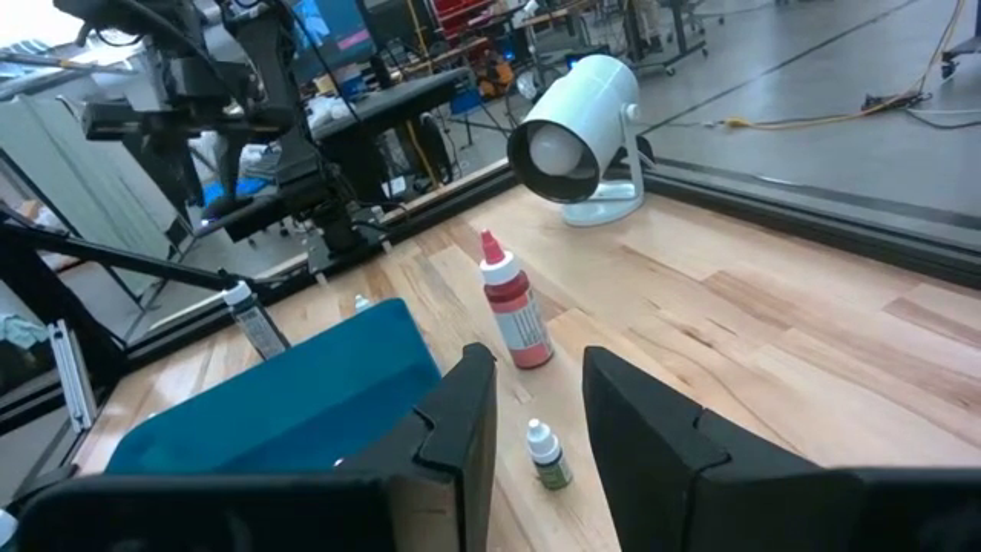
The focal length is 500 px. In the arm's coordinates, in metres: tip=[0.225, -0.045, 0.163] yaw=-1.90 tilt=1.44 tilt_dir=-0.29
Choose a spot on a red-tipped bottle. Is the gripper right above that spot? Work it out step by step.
Red-tipped bottle: at (509, 292)
Spot straight below the gripper: below the picture
Error right in the picture ≈ -0.033 m
Error up in the picture ≈ 0.234 m
Picture right, in the arm's axes = (cos(yaw), sin(yaw)) = (cos(-1.90), sin(-1.90)) = (-0.323, -0.946)
Picture up, in the arm's axes = (-sin(yaw), cos(yaw)) = (0.946, -0.323)
Move = error right × picture right + error up × picture up = -0.033 × (-0.323, -0.946) + 0.234 × (0.946, -0.323) = (0.232, -0.044) m
Target = tip + move = (0.225, -0.045) + (0.232, -0.044) = (0.457, -0.089) m
Length of the move = √(0.232² + (-0.044)²) = 0.236 m
Lined up (within 0.02 m)? 0.236 ≥ 0.02, so no
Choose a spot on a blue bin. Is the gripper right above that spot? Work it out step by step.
Blue bin: at (304, 408)
Spot straight below the gripper: below the picture
Error right in the picture ≈ -0.247 m
Error up in the picture ≈ 0.250 m
Picture right, in the arm's axes = (cos(yaw), sin(yaw)) = (cos(-1.90), sin(-1.90)) = (-0.323, -0.946)
Picture up, in the arm's axes = (-sin(yaw), cos(yaw)) = (0.946, -0.323)
Move = error right × picture right + error up × picture up = -0.247 × (-0.323, -0.946) + 0.250 × (0.946, -0.323) = (0.316, 0.153) m
Target = tip + move = (0.225, -0.045) + (0.316, 0.153) = (0.541, 0.108) m
Length of the move = √(0.316² + 0.153²) = 0.351 m
Lined up (within 0.02 m)? 0.351 ≥ 0.02, so no
